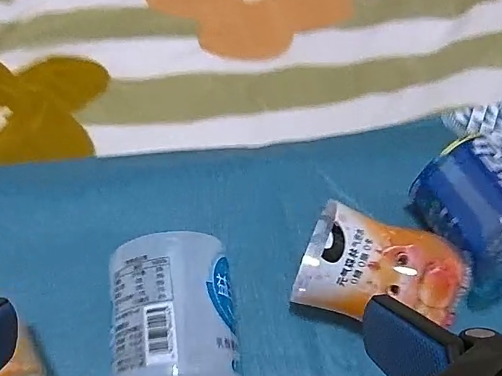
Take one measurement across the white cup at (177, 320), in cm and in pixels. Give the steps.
Actual span: about 5.5 cm
Edges: (111, 328), (232, 315)
Apparent span = sqrt((232 - 111)^2 + (328 - 315)^2) = 122 px
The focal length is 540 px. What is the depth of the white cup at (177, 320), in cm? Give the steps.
Distance = focal length * actual span / apparent span = 540 * 5.5 / 122 = 24.3 cm
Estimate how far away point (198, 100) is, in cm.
62.0
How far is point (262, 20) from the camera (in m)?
0.70
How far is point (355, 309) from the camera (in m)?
0.26
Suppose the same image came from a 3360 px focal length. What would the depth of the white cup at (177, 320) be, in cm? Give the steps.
Distance = focal length * actual span / apparent span = 3360 * 5.5 / 122 = 151.5 cm
